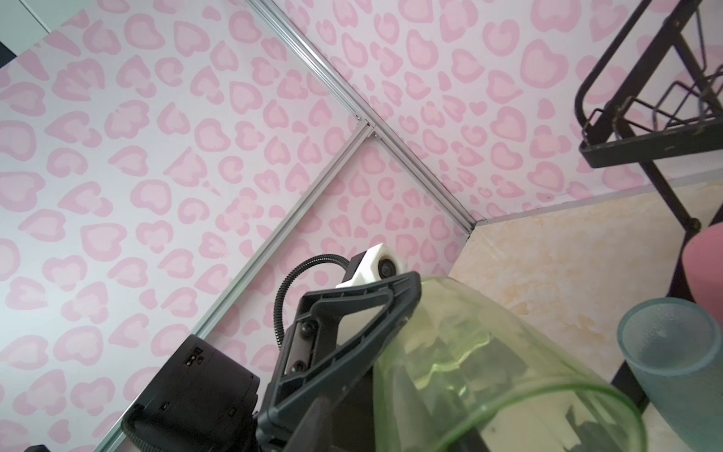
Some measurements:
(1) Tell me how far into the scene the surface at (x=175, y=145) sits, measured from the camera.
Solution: 67.6cm
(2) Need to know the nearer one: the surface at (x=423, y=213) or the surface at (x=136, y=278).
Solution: the surface at (x=136, y=278)
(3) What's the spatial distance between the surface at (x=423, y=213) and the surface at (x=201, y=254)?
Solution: 56.1cm
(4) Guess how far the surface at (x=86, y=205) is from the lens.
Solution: 61.7cm
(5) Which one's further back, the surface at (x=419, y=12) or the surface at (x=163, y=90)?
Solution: the surface at (x=163, y=90)
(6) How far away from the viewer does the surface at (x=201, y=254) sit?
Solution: 66.6cm
